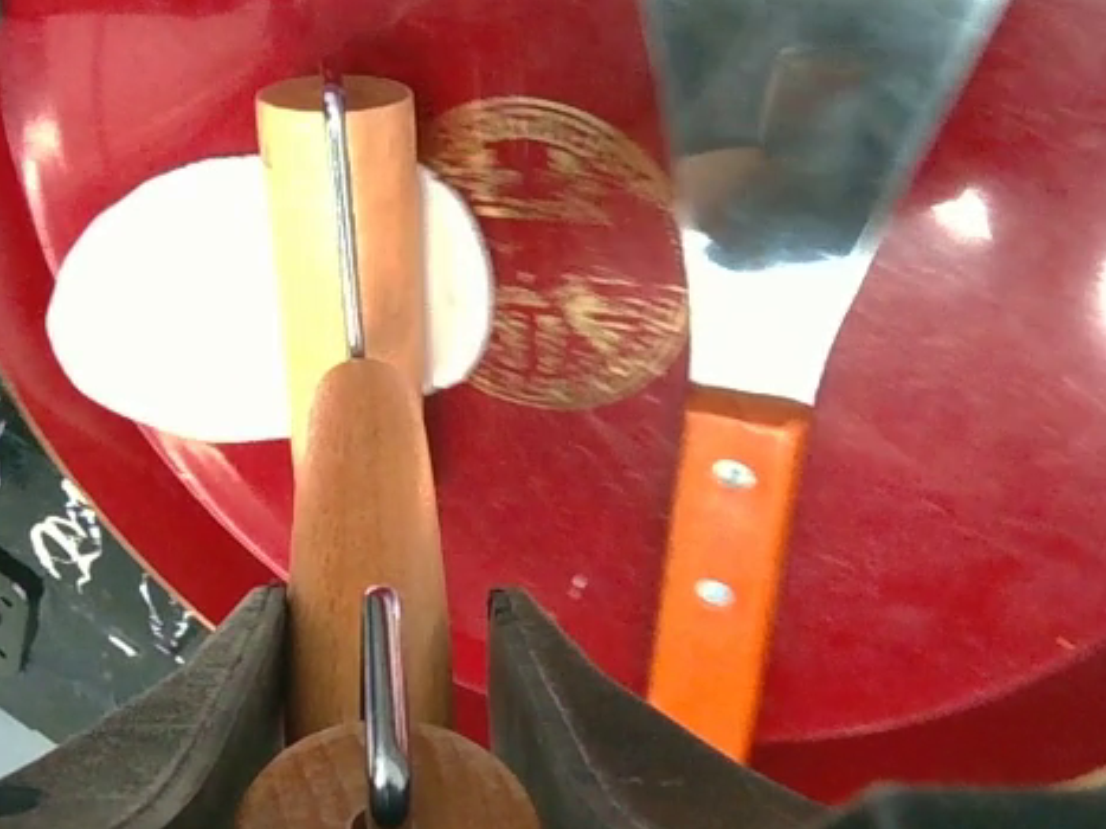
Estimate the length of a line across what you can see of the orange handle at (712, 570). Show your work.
Physical size ≈ 2.4 cm
Opposite edges: (666, 562), (780, 583)
Size in the image = √((780 - 666)² + (583 - 562)²) = 116 px
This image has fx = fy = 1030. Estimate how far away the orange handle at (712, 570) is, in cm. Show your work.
Depth = focal length · physical size / size in the image = 1030 · 2.4 / 116 = 21.3 cm
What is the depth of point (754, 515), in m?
0.213
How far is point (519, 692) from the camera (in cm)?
10.5
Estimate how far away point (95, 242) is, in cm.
26.2
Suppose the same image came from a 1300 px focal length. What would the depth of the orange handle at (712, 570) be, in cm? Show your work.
Depth = focal length · physical size / size in the image = 1300 · 2.4 / 116 = 26.9 cm
